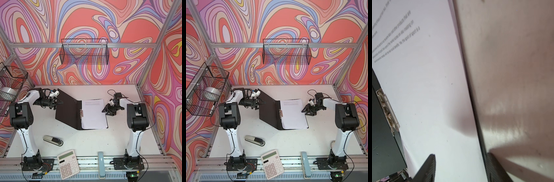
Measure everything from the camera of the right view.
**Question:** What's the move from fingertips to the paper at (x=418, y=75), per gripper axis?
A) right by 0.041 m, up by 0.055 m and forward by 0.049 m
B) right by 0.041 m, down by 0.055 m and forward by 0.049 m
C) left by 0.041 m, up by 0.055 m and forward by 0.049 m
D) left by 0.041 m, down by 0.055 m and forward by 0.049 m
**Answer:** C

